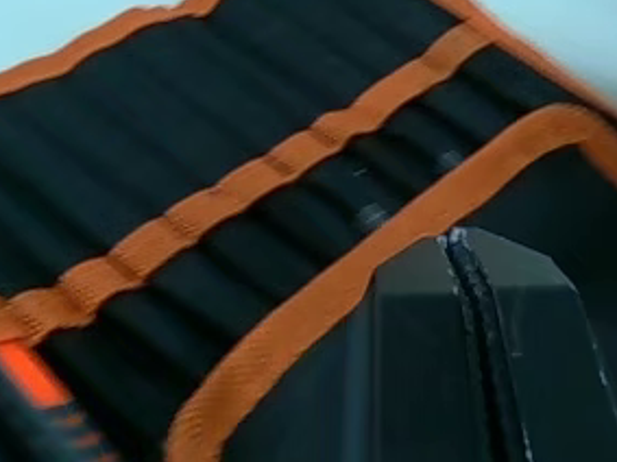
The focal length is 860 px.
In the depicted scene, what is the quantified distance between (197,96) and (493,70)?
81mm

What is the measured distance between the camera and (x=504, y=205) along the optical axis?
0.205 metres

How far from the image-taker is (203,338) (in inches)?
6.83

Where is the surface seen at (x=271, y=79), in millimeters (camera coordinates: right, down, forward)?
(-10, -41, 230)

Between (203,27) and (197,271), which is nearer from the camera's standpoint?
(197,271)

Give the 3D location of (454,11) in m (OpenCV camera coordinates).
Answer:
(0.044, -0.065, 0.250)

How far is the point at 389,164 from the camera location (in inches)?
8.27

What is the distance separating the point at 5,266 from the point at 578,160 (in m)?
0.138

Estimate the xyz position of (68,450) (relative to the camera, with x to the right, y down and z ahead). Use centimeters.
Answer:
(-4.0, 3.7, 15.1)

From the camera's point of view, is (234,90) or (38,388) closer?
(38,388)

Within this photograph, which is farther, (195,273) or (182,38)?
(182,38)

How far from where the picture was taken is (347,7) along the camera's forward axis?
0.251 metres

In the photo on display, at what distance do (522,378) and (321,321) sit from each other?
107 mm

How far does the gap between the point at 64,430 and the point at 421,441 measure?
108mm

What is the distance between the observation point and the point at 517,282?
7.5cm

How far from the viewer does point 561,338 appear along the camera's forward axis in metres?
0.069

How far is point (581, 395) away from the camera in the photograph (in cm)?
6.4

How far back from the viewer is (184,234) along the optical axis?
0.619ft

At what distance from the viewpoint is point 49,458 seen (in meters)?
0.150

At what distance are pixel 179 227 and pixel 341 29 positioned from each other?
0.285 ft
